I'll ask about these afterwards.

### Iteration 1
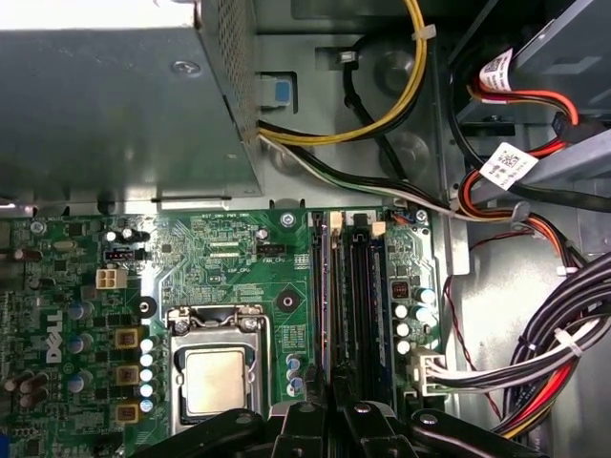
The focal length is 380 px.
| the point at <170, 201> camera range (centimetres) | 20.7 |

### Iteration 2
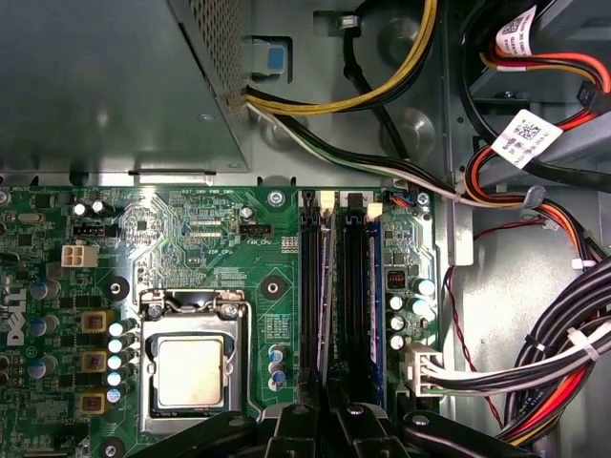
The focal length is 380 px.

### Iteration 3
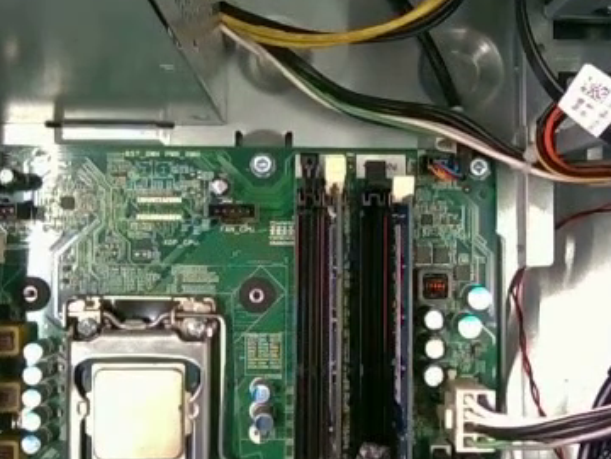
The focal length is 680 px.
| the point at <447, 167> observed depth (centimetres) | 22.2 |
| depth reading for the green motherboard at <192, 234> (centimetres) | 22.5 |
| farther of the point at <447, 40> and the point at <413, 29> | point at <447, 40> |
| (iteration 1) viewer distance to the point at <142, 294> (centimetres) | 19.8 |
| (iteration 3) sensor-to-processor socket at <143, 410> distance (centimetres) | 21.8 |
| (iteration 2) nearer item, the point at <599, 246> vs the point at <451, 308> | point at <599, 246> |
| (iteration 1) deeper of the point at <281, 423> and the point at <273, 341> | point at <273, 341> |
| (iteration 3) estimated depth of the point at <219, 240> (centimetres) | 22.6 |
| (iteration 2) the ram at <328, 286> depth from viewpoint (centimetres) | 17.0 |
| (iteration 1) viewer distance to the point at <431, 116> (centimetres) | 22.4 |
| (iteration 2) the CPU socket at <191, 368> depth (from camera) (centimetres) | 17.3 |
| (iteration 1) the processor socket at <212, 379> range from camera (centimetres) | 19.0 |
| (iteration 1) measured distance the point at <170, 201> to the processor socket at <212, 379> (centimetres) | 9.6 |
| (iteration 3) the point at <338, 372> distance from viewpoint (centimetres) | 22.0 |
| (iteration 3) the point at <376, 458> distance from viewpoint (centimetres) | 21.3 |
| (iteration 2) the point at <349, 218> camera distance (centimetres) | 17.6 |
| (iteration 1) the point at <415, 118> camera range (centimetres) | 22.4 |
